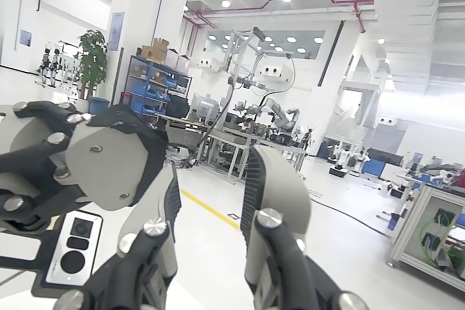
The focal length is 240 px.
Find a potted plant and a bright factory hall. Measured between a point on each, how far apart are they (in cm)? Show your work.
Potted plant: pixel (93, 48), depth ~ 504.0 cm
Bright factory hall: pixel (319, 76), depth ~ 629.8 cm
Offset in the image plane ~ 530.4 cm
Depth offset = 629.8 - 504.0 = 125.8 cm
Distance = sqrt(offset in the image plane**2 + depth offset**2) = sqrt(530.4**2 + 125.8**2) = 545.1 cm
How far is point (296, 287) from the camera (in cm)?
6.5
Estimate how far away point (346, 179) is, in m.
6.352
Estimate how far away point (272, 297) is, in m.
0.071
